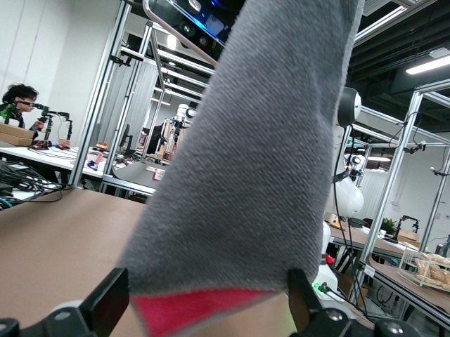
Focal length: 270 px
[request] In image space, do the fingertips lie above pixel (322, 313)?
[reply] Yes.
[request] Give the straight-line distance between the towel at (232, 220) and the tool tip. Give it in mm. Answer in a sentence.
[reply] It measures 46 mm.
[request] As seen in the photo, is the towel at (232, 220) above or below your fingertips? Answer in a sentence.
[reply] In the photo, the towel at (232, 220) is above the fingertips.
